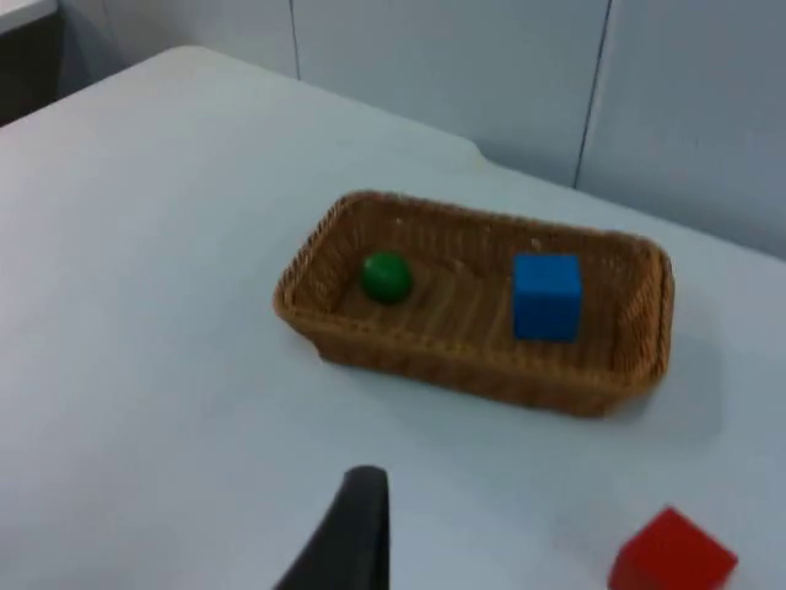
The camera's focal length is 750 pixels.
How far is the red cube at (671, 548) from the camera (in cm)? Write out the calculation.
True size ≈ 6.1 cm
Endpoints: (620, 548), (727, 548)
Size in pixels = 727 - 620 = 107 px
Distance = focal length * true size / size in pixels = 750 * 6.1 / 107 = 42.8 cm
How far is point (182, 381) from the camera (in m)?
0.602
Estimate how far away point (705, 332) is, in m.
0.634
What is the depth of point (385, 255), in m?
0.635
